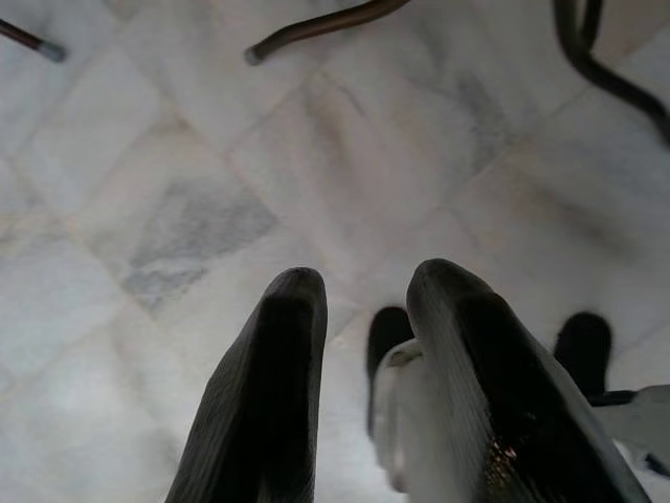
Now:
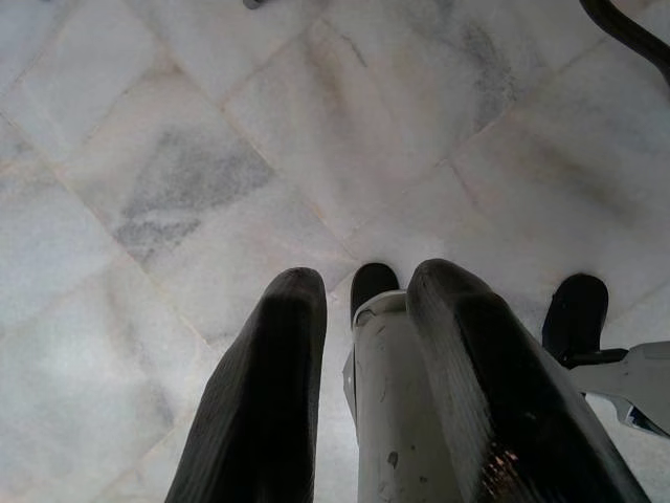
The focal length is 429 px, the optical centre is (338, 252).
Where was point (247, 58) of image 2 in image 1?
[250, 110]
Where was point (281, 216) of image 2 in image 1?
[285, 262]
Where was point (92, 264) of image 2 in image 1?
[101, 314]
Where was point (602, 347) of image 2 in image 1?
[609, 388]
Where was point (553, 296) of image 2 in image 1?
[558, 334]
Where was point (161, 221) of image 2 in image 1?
[168, 270]
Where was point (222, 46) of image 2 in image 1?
[226, 100]
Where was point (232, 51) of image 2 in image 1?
[236, 105]
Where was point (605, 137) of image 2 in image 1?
[599, 178]
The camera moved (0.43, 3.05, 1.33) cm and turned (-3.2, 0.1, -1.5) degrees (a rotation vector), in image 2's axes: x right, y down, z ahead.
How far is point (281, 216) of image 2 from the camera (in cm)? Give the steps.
In image 1: (285, 262)
Lens distortion: small
Without the rotation = (285, 262) rotated by (3.2, -0.1, 1.5) degrees = (284, 237)
Disparity in y = 237 - 216 = 21 px
Pixels from centre = 237 - 252 = -15 px
Depth = (focal length * move down - pixels from centre * move ahead) / disparity = (429 * 3.05 - (-15) * 1.33) / 21 = (1308.45 - (-19.95)) / 21 = 1328.4 / 21 = 63.3 cm
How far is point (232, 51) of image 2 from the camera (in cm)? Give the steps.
In image 1: (236, 105)
Lens distortion: small
Without the rotation = (236, 105) rotated by (3.2, -0.1, 1.5) degrees = (237, 75)
Disparity in y = 75 - 51 = 24 px
Pixels from centre = 75 - 252 = -177 px
Depth = (focal length * move down - pixels from centre * move ahead) / disparity = (429 * 3.05 - (-177) * 1.33) / 24 = (1308.45 - (-235.41)) / 24 = 1543.86 / 24 = 64.3 cm
